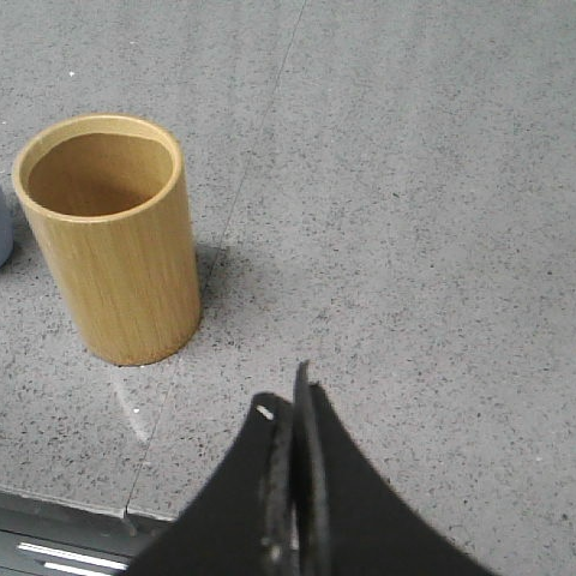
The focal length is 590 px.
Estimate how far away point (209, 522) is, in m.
0.071
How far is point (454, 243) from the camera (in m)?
0.440
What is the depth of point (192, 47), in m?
0.596
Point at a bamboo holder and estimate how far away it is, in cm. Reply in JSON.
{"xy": [100, 189], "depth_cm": 34.8}
